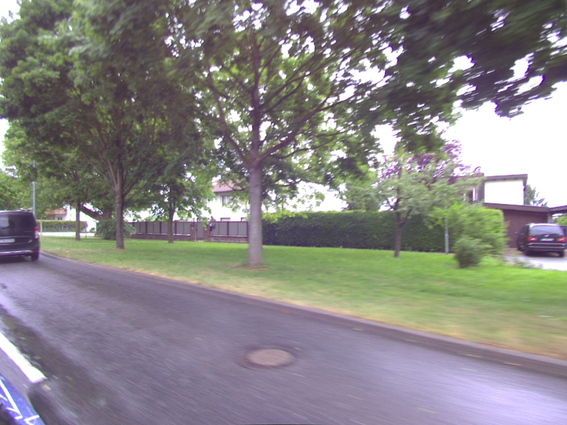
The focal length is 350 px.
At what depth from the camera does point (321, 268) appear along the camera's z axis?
10.5m

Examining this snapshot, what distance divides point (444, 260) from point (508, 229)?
332 cm

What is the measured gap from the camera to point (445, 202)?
15.2 m

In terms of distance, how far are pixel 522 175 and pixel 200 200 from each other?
27.5 metres

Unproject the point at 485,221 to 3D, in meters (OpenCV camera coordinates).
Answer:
(7.56, 0.34, 13.22)

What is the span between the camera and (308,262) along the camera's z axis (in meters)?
12.0

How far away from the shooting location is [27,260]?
13.1 metres

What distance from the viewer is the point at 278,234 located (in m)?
27.2

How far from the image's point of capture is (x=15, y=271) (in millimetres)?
10036

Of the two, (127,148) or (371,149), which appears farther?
(127,148)

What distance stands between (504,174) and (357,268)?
27619 millimetres

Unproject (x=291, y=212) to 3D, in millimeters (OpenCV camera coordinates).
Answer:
(508, -21, 23295)

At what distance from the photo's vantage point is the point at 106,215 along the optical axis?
34.9m

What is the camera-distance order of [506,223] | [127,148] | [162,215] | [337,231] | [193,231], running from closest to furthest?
[506,223], [127,148], [337,231], [162,215], [193,231]

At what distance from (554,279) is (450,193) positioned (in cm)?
675

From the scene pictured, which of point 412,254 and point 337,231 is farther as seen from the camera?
point 337,231

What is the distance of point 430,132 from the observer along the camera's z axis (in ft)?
31.7

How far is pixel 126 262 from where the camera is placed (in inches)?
438

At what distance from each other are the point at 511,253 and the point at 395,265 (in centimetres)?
424

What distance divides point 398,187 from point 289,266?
7.98 meters

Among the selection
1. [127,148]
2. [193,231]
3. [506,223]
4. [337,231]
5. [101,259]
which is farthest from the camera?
[193,231]

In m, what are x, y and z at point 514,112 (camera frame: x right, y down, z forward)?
(4.65, -1.96, 7.12)

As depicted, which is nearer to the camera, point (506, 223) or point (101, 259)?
point (101, 259)
